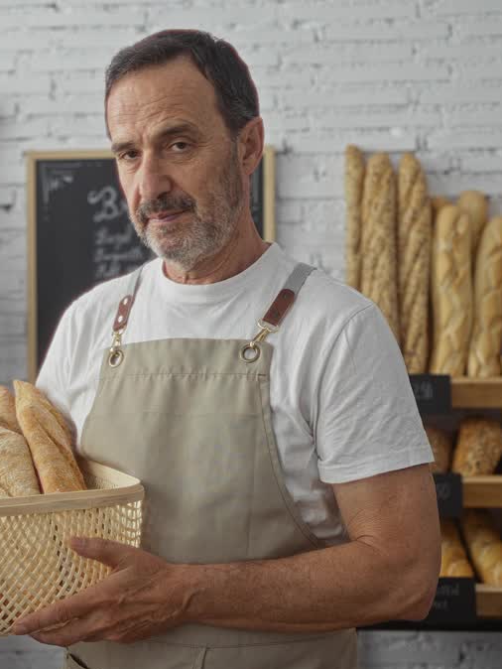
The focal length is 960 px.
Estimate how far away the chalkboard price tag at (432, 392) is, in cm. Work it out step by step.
Edges: (411, 389), (451, 389)
Actual span ~ 11.4 cm
Span in pixels = 451 - 411 = 40 px
Depth = focal length * actual span / span in pixels = 960 * 11.4 / 40 = 273.6 cm
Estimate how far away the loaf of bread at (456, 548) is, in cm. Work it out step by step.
Edges: (455, 523), (453, 578)
Actual span ~ 15.3 cm
Span in pixels = sqrt((455 - 453)**2 + (578 - 523)**2) = 55 px
Depth = focal length * actual span / span in pixels = 960 * 15.3 / 55 = 267.1 cm
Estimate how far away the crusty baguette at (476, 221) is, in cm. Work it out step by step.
Edges: (457, 197), (475, 252)
Actual span ~ 17.8 cm
Span in pixels = sqrt((475 - 457)**2 + (252 - 197)**2) = 58 px
Depth = focal length * actual span / span in pixels = 960 * 17.8 / 58 = 294.6 cm
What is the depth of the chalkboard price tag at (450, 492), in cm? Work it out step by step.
Edges: (447, 472), (452, 519)
Actual span ~ 12.9 cm
Span in pixels = sqrt((452 - 447)**2 + (519 - 472)**2) = 47 px
Depth = focal length * actual span / span in pixels = 960 * 12.9 / 47 = 263.5 cm
